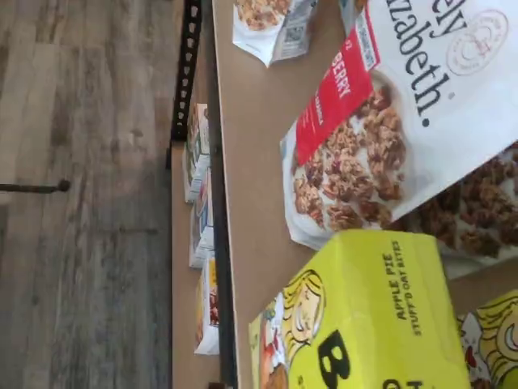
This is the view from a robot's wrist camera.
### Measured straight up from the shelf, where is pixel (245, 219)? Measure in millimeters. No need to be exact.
0 millimetres.

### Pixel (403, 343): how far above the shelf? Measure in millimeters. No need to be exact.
153 millimetres.

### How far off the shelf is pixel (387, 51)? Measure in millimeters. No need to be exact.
144 millimetres.

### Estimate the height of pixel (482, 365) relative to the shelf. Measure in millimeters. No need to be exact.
68 millimetres.

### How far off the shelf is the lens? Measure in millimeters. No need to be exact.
330 millimetres.

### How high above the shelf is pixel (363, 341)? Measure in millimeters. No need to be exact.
152 millimetres.

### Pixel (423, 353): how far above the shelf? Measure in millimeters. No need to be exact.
154 millimetres.

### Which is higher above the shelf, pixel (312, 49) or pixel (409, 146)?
Pixel (409, 146).

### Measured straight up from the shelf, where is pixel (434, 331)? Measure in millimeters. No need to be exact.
153 millimetres.

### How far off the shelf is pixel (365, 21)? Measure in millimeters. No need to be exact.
134 millimetres.

